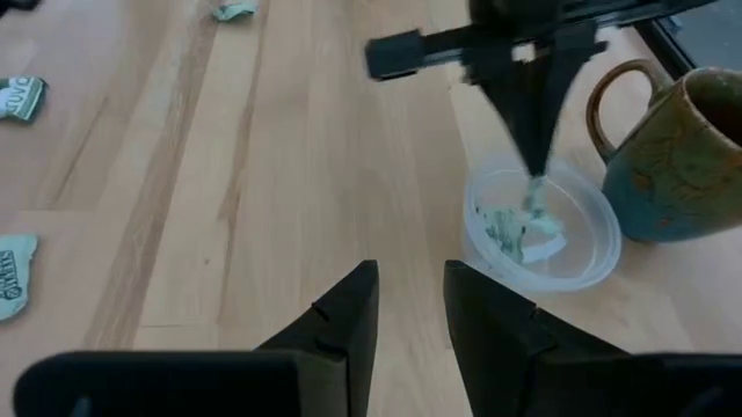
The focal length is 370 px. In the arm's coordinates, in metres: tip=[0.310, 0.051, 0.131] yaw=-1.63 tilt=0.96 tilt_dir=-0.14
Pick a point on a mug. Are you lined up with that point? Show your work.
Mug: at (673, 151)
Where the gripper would land if lowered straight down: (365, 370)
Gap right in the image ~ 0.187 m
Gap up in the image ~ 0.120 m
Image right, in the arm's axes = (cos(yaw), sin(yaw)) = (cos(-1.63), sin(-1.63)) = (-0.059, -0.998)
Image up, in the arm's axes = (-sin(yaw), cos(yaw)) = (0.998, -0.059)
Move = gap right * image right + gap up * image up = 0.187 * (-0.059, -0.998) + 0.120 * (0.998, -0.059) = (0.109, -0.194) m
Goal = tip + move = (0.310, 0.051) + (0.109, -0.194) = (0.419, -0.143) m
Distance to move = sqrt(0.109**2 + (-0.194)**2) = 0.223 m
Lined up (within 0.02 m)? 0.223 >= 0.02, so no
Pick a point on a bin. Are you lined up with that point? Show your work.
Bin: at (580, 250)
Where the gripper would land if lowered straight down: (365, 370)
Gap right in the image ~ 0.146 m
Gap up in the image ~ 0.077 m
Image right, in the arm's axes = (cos(yaw), sin(yaw)) = (cos(-1.63), sin(-1.63)) = (-0.059, -0.998)
Image up, in the arm's axes = (-sin(yaw), cos(yaw)) = (0.998, -0.059)
Move = gap right * image right + gap up * image up = 0.146 * (-0.059, -0.998) + 0.077 * (0.998, -0.059) = (0.068, -0.150) m
Goal = tip + move = (0.310, 0.051) + (0.068, -0.150) = (0.378, -0.099) m
Distance to move = sqrt(0.068**2 + (-0.150)**2) = 0.165 m
Lined up (within 0.02 m)? 0.165 >= 0.02, so no
